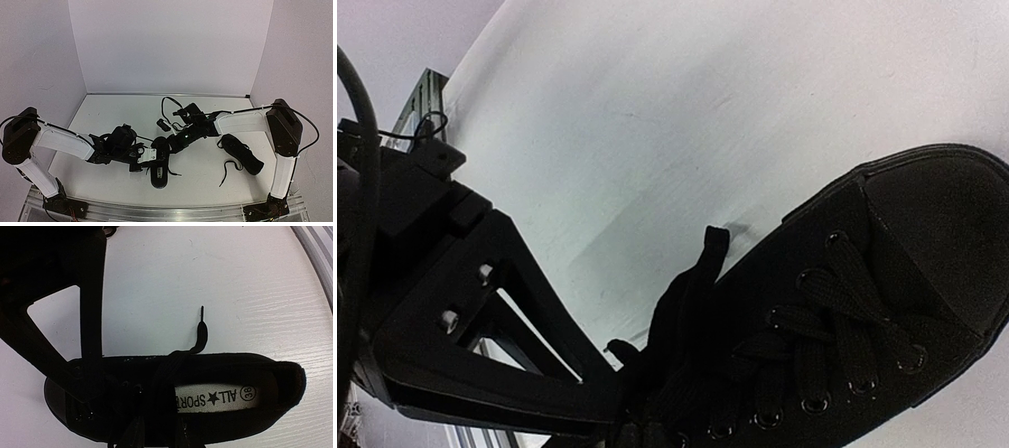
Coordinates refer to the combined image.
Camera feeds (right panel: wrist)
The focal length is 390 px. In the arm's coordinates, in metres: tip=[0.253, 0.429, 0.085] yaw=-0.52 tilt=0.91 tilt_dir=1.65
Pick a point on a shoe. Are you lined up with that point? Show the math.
Shoe: at (922, 231)
Spot straight below the gripper: (711, 413)
Gap right in the image ≈ 0.074 m
Gap up in the image ≈ 0.055 m
Image right, in the arm's axes = (cos(yaw), sin(yaw)) = (cos(-0.52), sin(-0.52)) = (0.868, -0.497)
Image up, in the arm's axes = (-sin(yaw), cos(yaw)) = (0.497, 0.868)
Move = gap right × image right + gap up × image up = 0.074 × (0.868, -0.497) + 0.055 × (0.497, 0.868) = (0.092, 0.011) m
Target = tip + move = (0.253, 0.429) + (0.092, 0.011) = (0.345, 0.440) m
Distance to move = √(0.092² + 0.011²) = 0.093 m
Lined up (within 0.02 m)? 0.093 ≥ 0.02, so no
